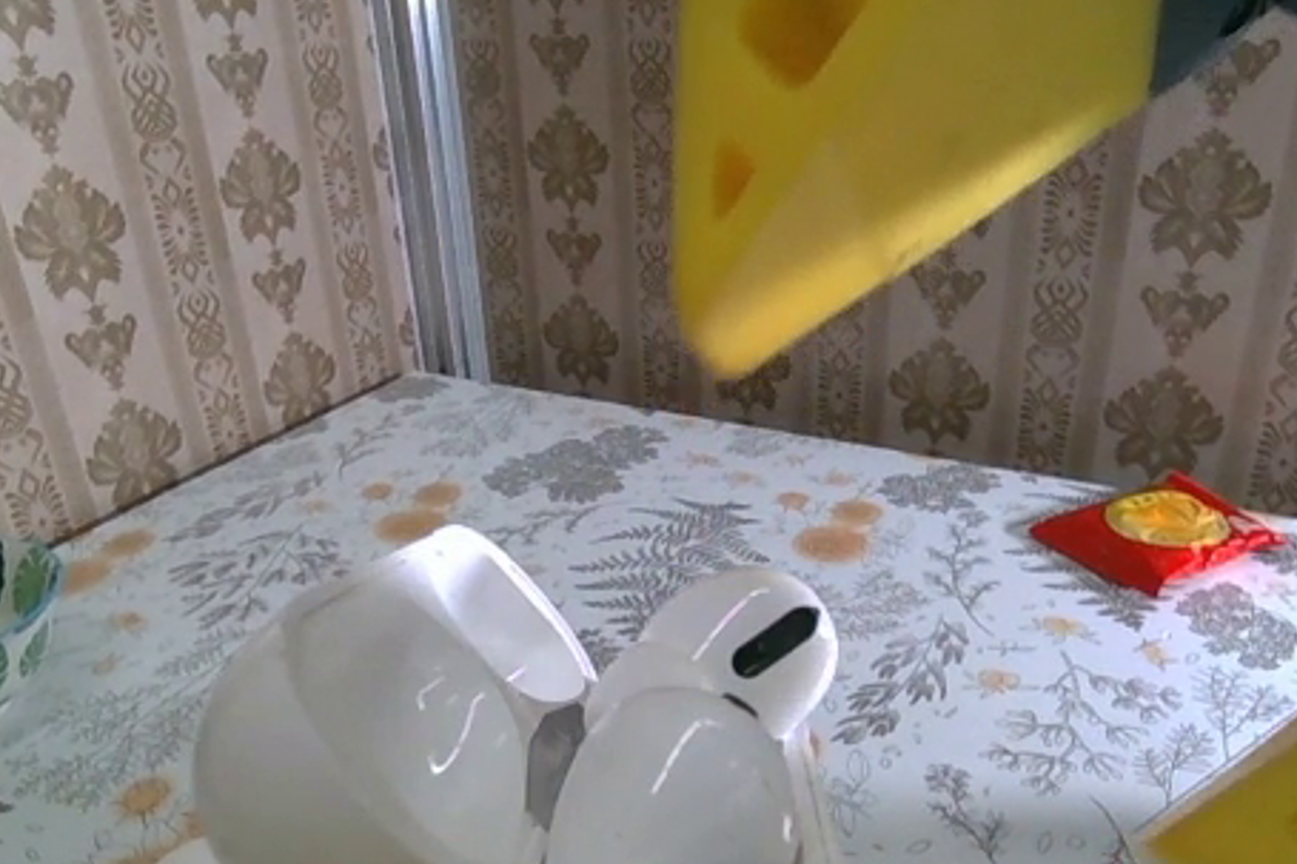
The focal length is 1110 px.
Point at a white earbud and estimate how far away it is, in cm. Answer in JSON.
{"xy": [671, 851], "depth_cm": 6.3}
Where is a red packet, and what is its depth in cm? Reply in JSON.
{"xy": [1170, 531], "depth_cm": 56.6}
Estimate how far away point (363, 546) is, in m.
0.619
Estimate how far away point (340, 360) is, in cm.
82.5
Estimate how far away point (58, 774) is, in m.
0.451
